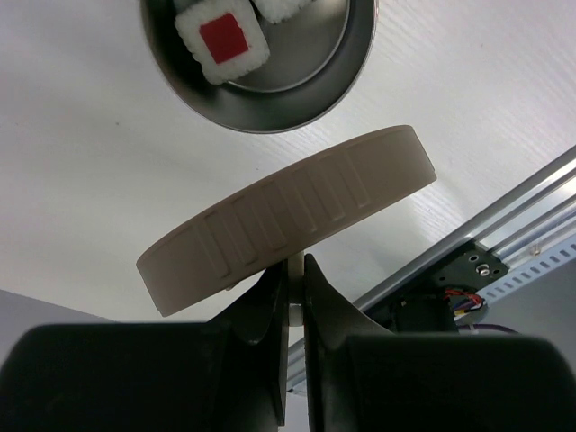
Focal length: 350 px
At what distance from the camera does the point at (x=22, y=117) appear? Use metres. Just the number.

0.245

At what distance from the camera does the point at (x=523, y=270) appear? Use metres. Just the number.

0.381

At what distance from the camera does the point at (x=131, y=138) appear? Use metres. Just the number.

0.259

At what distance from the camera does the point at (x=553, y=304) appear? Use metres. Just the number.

0.434

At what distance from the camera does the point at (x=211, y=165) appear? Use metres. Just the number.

0.279

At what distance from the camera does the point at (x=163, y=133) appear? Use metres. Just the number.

0.258

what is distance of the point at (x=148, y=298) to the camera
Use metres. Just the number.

0.401

